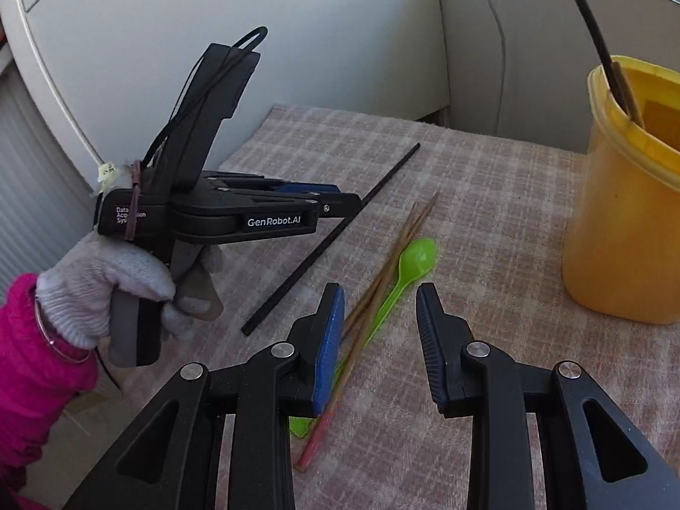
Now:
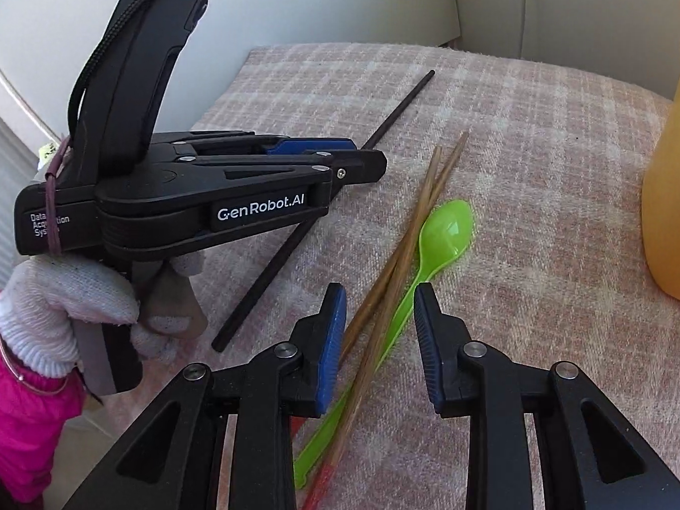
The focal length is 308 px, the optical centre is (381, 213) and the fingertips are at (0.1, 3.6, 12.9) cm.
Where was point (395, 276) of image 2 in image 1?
[381, 285]
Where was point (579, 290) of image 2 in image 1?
[508, 299]
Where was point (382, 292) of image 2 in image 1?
[372, 295]
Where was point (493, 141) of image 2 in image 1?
[456, 199]
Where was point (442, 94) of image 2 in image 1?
[424, 163]
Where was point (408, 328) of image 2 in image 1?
[390, 318]
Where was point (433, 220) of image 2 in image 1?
[409, 250]
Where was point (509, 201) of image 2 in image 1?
[463, 240]
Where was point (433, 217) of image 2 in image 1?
[409, 248]
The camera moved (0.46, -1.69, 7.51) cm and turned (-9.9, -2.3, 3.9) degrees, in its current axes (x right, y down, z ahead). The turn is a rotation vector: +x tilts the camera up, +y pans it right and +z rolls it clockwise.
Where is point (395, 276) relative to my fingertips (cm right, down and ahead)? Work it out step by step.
Same point in image 1: (381, 285)
Lens distortion: small
Corrected for the turn = (381, 285) rotated by (9.9, 2.3, -3.9) degrees = (396, 230)
Disparity in y = 230 − 276 = -46 px
Pixels from centre = 230 − 213 = 17 px
Depth = (focal length × move down − pixels from centre × move ahead) / disparity = (308 × (-1.69) − 17 × 7.51) / (-46) = (-520.52 − 127.67) / (-46) = -648.19 / (-46) = 14.1 cm
Right of the camera = (x − centre x) × depth / focal length = (395 − 381) × 14.1 / 308 = 0.6 cm
Down from the camera = (y − centre y) × depth / focal length = (276 − 213) × 14.1 / 308 = 2.9 cm
From the fingertips = (right, down, depth) − fingertips = (0.6, 2.9, 14.1) − (0.1, 3.6, 12.9) = (0.5, -0.7, 1.2) cm
Between the fingers? maybe
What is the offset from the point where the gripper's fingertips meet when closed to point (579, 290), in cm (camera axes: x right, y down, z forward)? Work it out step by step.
Same point in image 1: (508, 299)
Lens distortion: too large to triangulate
Estimated depth ≈ 11.8 cm
Right of the camera ≈ 9.2 cm
Down from the camera ≈ 3.6 cm
From the fingertips = (right, down, depth) − fingertips = (9.2, 3.6, 11.8) − (0.1, 3.6, 12.9) = (9.1, 0.0, -1.1) cm
Between the fingers? no
